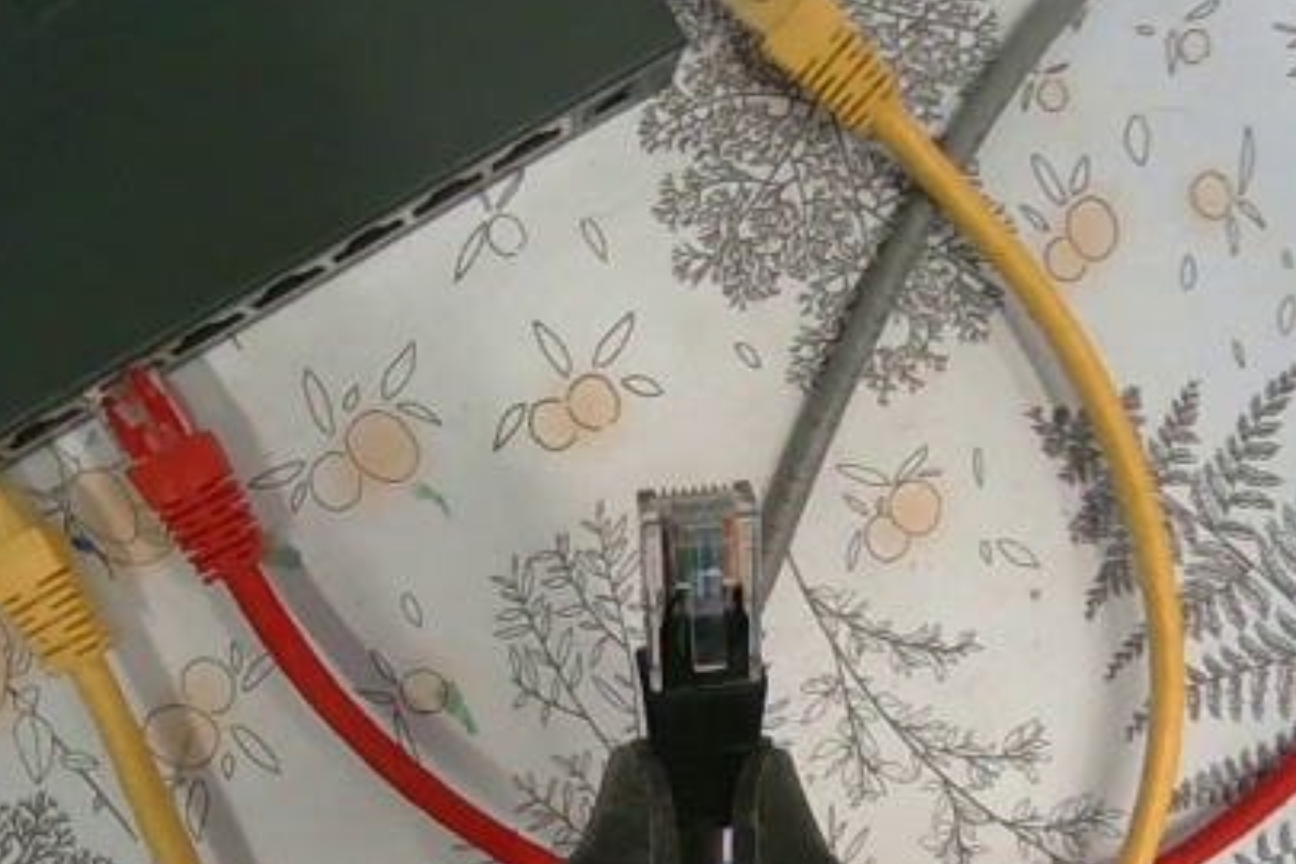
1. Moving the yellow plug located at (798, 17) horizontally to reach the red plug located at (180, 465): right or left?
Left.
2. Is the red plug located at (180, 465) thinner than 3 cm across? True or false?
True.
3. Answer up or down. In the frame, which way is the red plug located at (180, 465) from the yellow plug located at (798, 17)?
Down.
